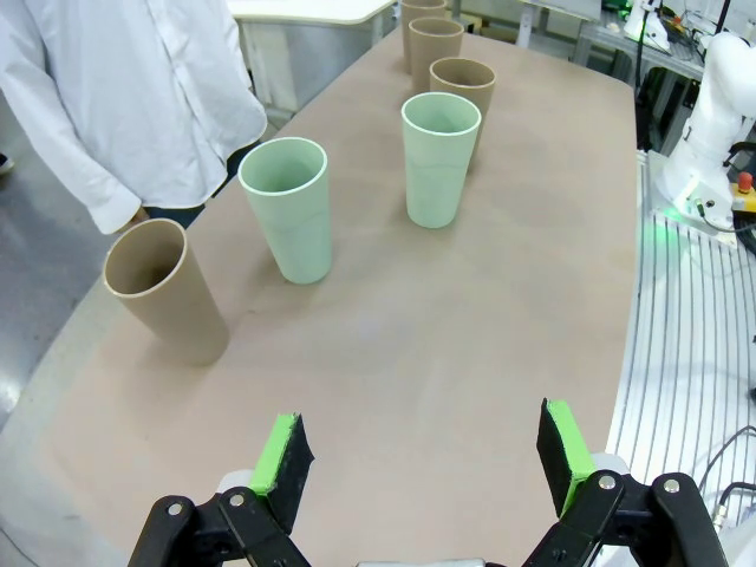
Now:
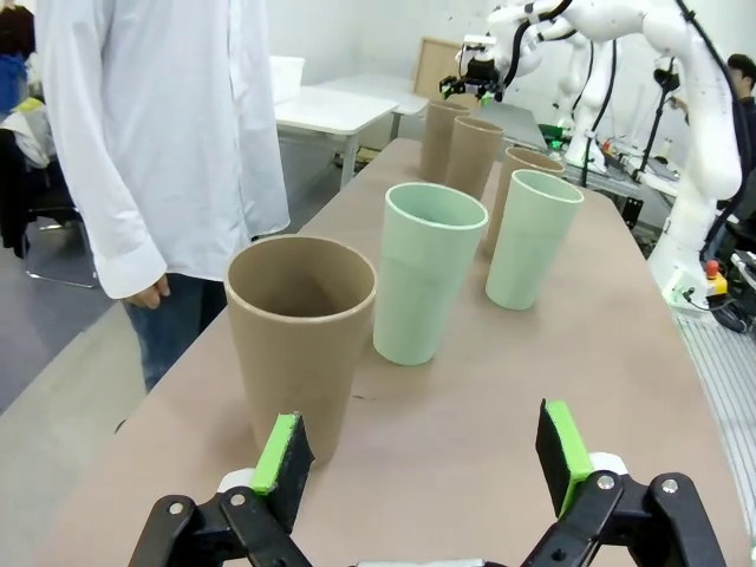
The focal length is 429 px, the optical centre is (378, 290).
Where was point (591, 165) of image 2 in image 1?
[650, 41]
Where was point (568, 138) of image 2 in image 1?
[630, 9]
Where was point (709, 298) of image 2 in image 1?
[736, 213]
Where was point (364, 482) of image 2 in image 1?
[235, 378]
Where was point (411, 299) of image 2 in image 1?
[276, 241]
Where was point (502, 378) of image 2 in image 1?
[379, 300]
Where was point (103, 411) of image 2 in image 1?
hidden
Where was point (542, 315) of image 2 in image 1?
[458, 235]
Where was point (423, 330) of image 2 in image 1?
[297, 261]
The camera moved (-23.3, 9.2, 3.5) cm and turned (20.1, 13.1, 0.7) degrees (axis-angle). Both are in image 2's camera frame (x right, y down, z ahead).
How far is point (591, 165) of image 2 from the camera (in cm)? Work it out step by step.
Same point in image 1: (650, 41)
Lens distortion: too large to triangulate
Depth by eye ≈ 187.0 cm
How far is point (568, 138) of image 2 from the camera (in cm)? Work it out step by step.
Same point in image 1: (630, 9)
Lens distortion: too large to triangulate
Depth by eye ≈ 217.8 cm
